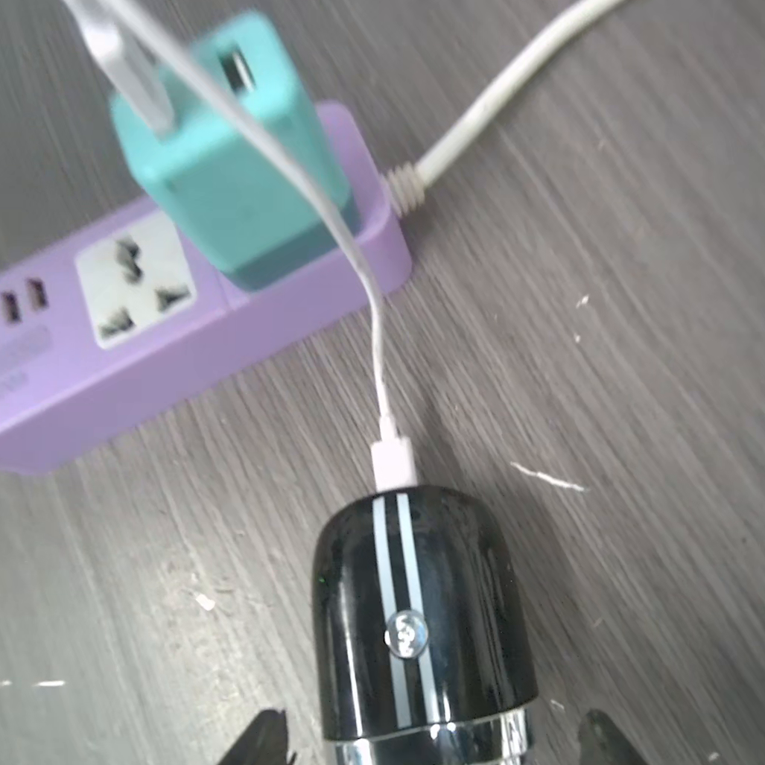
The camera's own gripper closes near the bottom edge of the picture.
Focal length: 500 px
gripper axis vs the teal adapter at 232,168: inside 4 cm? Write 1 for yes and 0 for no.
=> 0
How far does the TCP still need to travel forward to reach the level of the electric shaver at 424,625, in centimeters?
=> 2.6 cm
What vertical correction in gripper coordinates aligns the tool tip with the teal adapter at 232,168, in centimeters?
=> 9.0 cm up
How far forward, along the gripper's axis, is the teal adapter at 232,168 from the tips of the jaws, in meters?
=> 0.061 m
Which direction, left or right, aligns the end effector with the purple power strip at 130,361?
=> Left
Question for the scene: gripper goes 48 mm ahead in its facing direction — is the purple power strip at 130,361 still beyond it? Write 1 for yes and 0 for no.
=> 1
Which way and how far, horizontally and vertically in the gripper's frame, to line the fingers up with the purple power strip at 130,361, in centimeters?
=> 9.7 cm to the left and 4.3 cm up
